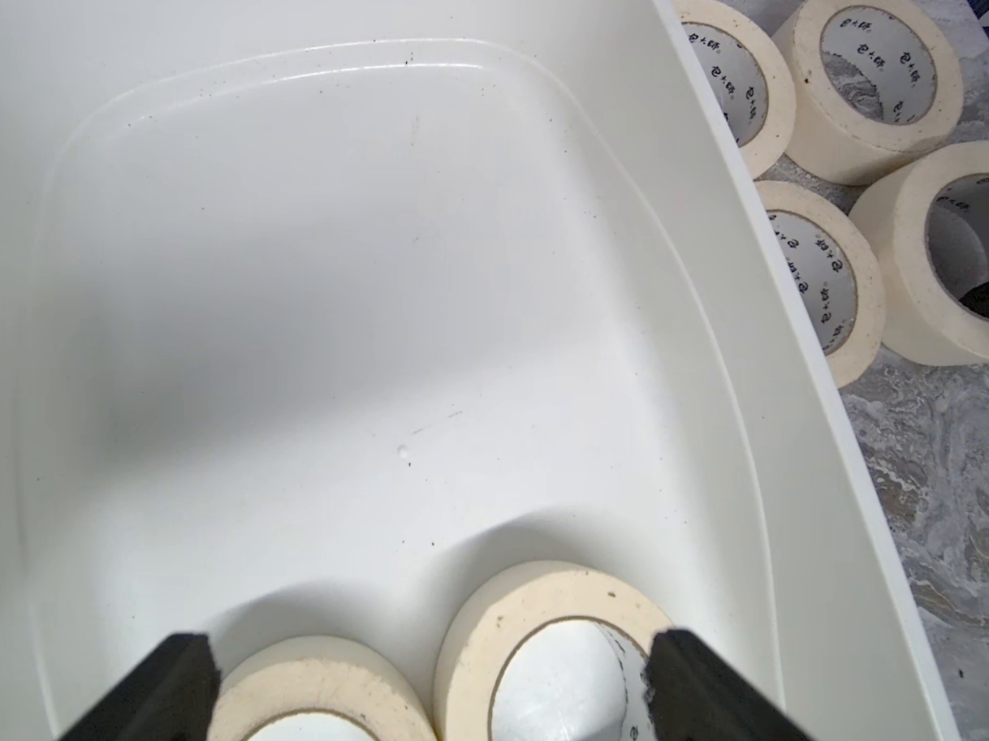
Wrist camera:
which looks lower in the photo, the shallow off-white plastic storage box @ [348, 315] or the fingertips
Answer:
The fingertips.
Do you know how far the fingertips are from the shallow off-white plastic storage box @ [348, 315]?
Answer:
21 cm.
